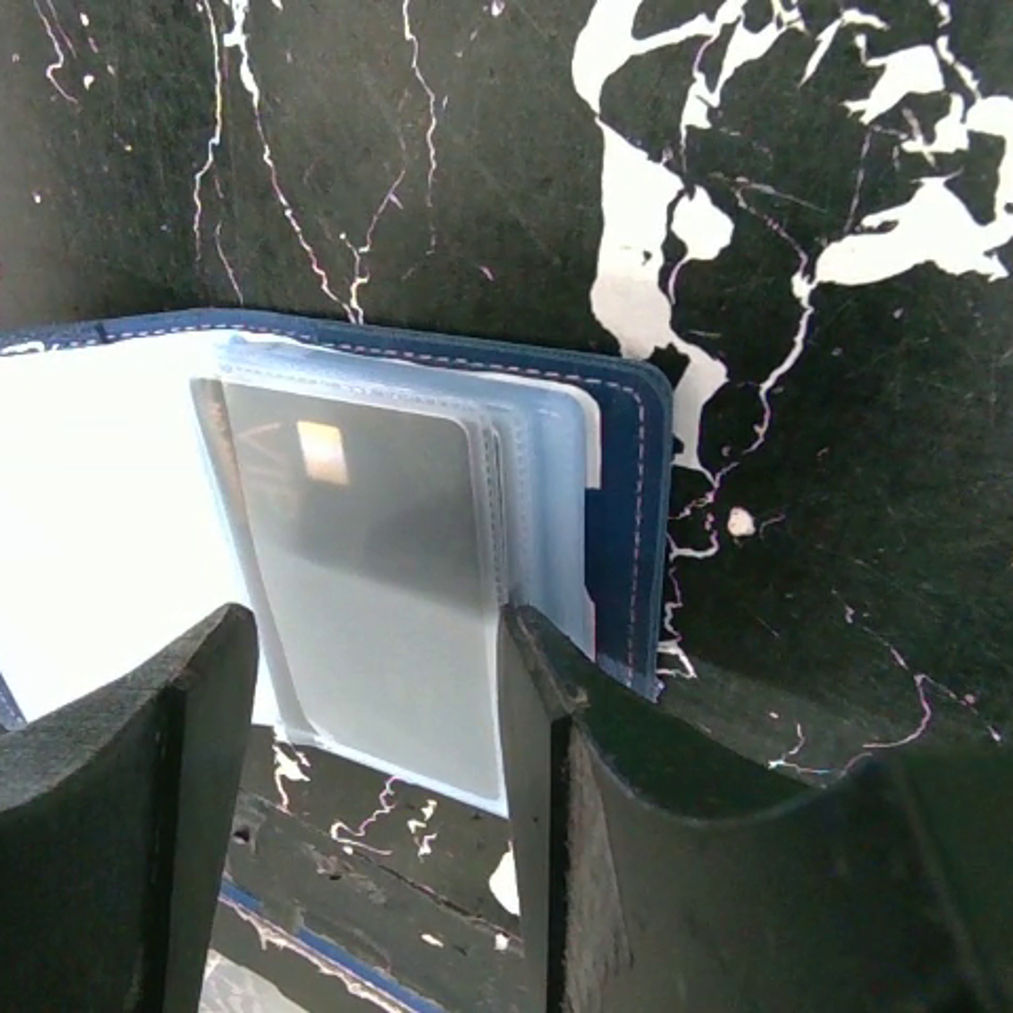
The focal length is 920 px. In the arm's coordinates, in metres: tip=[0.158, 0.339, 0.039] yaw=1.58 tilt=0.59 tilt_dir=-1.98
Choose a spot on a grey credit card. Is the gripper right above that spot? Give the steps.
Grey credit card: at (366, 528)
Spot straight below the gripper: (411, 578)
Error right in the picture ≈ -0.009 m
Error up in the picture ≈ 0.008 m
Picture right, in the arm's axes = (cos(yaw), sin(yaw)) = (cos(1.58), sin(1.58)) = (-0.009, 1.000)
Picture up, in the arm's axes = (-sin(yaw), cos(yaw)) = (-1.000, -0.009)
Move = error right * picture right + error up * picture up = -0.009 * (-0.009, 1.000) + 0.008 * (-1.000, -0.009) = (-0.008, -0.009) m
Goal = tip + move = (0.158, 0.339) + (-0.008, -0.009) = (0.150, 0.330) m
Length of the move = sqrt((-0.008)^2 + (-0.009)^2) = 0.012 m
Lined up (within 0.02 m)? 0.012 < 0.02, so yes
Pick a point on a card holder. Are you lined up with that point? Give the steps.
Card holder: at (49, 507)
Spot straight below the gripper: (411, 578)
Error right in the picture ≈ -0.076 m
Error up in the picture ≈ -0.005 m, after correcting for the viewing angle (in raw pixels, the point is above the landing spot)
Picture right, in the arm's axes = (cos(yaw), sin(yaw)) = (cos(1.58), sin(1.58)) = (-0.009, 1.000)
Picture up, in the arm's axes = (-sin(yaw), cos(yaw)) = (-1.000, -0.009)
Move = error right * picture right + error up * picture up = -0.076 * (-0.009, 1.000) + (-0.005) * (-1.000, -0.009) = (0.006, -0.076) m
Goal = tip + move = (0.158, 0.339) + (0.006, -0.076) = (0.164, 0.263) m
Length of the move = sqrt(0.006^2 + (-0.076)^2) = 0.076 m
Lined up (within 0.02 m)? 0.076 >= 0.02, so no
